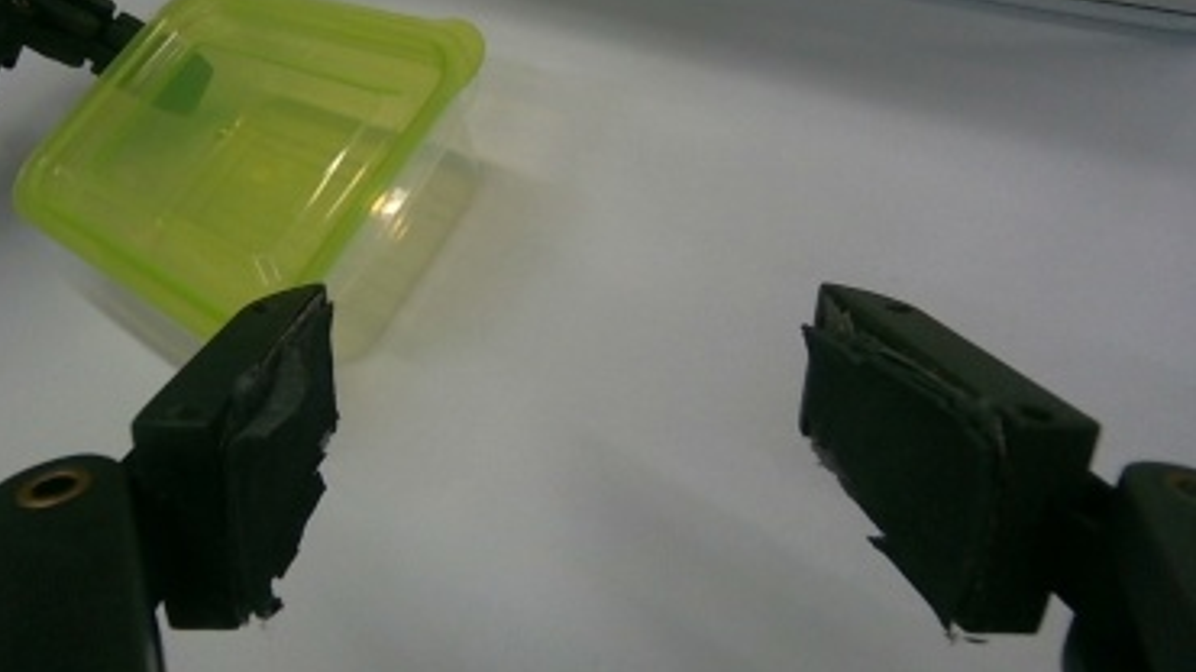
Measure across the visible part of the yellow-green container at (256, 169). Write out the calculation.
True size ≈ 14.3 cm
Edges: (55, 132), (466, 200)
Size in the image = √((466 - 55)² + (200 - 132)²) = 417 px
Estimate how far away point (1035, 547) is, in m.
0.067
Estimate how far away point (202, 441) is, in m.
0.066
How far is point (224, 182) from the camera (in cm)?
22.3
